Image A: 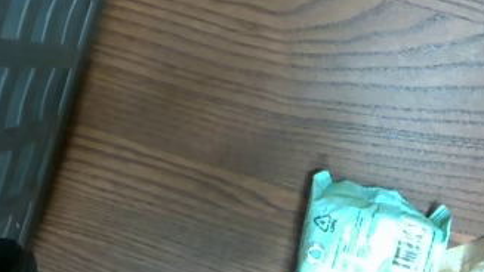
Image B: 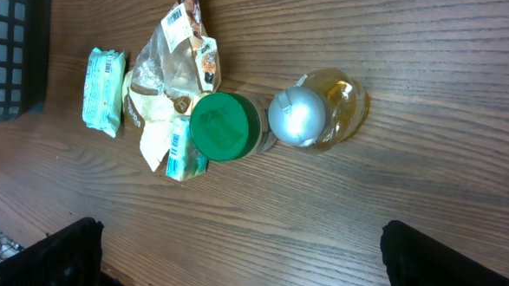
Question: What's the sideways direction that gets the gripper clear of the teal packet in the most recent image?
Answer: right

